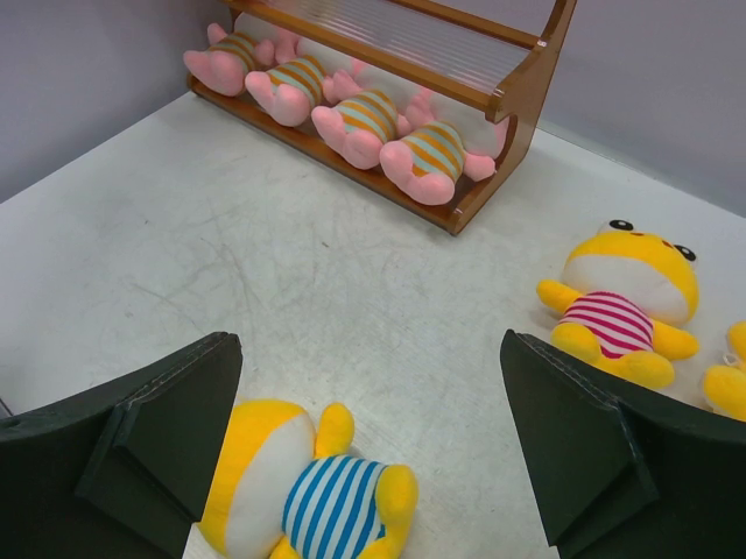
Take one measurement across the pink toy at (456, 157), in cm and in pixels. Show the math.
Physical size ≈ 11.3 cm
Edges: (402, 138), (494, 172)
Size in the image = √((494 - 402)² + (172 - 138)²) = 98 px
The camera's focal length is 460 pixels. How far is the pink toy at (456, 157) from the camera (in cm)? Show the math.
Distance from the camera = focal length · physical size / size in the image = 460 · 11.3 / 98 = 53.0 cm
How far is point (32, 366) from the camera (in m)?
0.469
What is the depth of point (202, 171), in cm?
62.9
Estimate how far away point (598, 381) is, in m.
0.098
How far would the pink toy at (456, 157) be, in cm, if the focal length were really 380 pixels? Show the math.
Distance from the camera = focal length · physical size / size in the image = 380 · 11.3 / 98 = 43.8 cm
